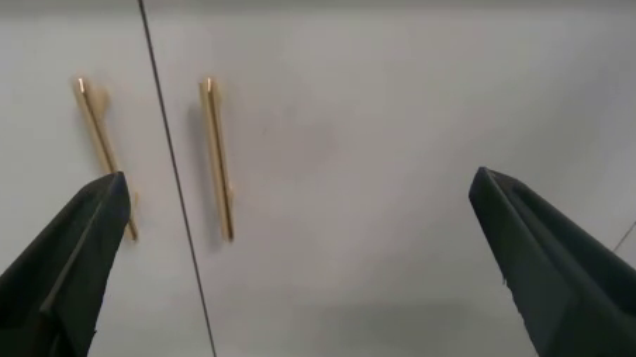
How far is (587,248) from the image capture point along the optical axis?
0.315 feet

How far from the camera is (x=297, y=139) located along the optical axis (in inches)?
12.48

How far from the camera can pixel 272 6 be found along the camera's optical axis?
9.93 inches

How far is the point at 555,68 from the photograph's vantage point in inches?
11.71

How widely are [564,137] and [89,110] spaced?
320 millimetres

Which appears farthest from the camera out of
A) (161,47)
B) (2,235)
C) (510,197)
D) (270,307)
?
(270,307)

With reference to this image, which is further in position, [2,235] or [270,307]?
[270,307]

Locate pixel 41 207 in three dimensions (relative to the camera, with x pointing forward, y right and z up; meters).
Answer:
(0.340, -0.220, -0.022)

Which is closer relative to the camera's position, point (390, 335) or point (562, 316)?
point (562, 316)

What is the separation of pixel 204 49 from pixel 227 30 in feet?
0.06

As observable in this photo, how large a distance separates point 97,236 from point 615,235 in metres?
0.45

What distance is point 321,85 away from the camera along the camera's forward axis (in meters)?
0.29

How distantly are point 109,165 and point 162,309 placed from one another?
0.679 feet

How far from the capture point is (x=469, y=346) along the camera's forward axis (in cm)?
55.6

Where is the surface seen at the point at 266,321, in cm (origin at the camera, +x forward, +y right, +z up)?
(48.2, -5.6, -15.4)

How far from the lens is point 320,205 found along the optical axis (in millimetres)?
364

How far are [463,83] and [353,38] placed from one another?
78mm

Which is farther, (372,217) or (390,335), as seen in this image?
(390,335)

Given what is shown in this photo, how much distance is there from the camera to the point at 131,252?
0.39 m

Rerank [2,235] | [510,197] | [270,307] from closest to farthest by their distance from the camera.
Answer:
1. [510,197]
2. [2,235]
3. [270,307]

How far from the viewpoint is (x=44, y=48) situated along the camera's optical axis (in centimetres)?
25.5

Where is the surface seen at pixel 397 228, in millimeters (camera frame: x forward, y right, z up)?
(391, 65, -42)

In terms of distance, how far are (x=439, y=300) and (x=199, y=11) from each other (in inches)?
14.41
